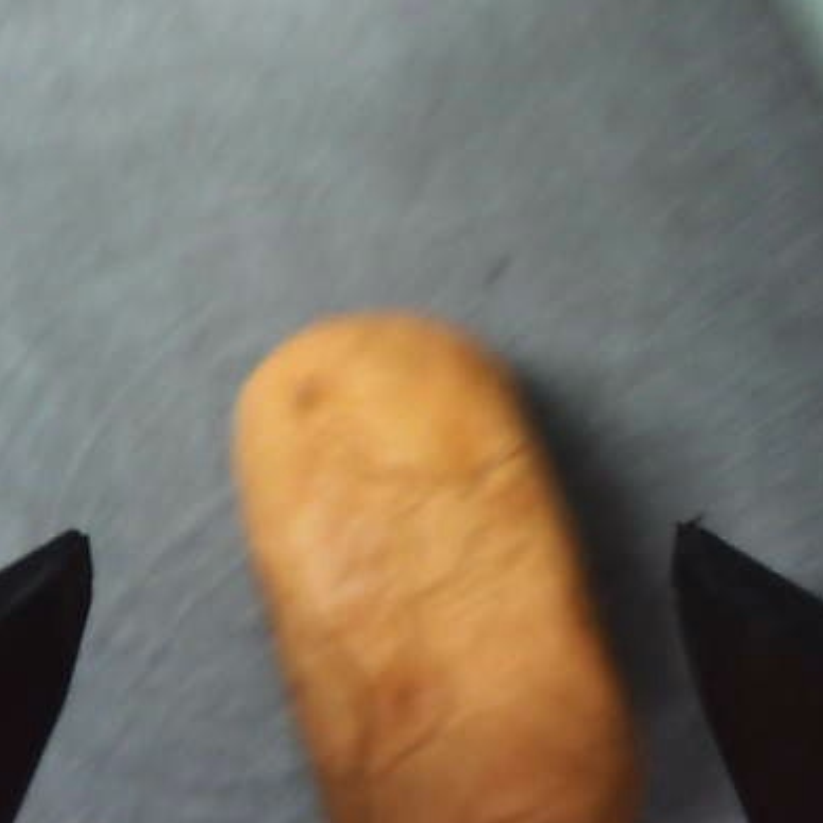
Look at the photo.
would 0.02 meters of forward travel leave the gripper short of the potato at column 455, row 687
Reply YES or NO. NO
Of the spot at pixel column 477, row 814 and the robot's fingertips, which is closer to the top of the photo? the robot's fingertips
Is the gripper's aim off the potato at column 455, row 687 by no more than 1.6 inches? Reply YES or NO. YES
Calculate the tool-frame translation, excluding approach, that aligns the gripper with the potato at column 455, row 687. right 0.010 meters and down 0.027 meters
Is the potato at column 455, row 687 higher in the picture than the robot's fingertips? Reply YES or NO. NO
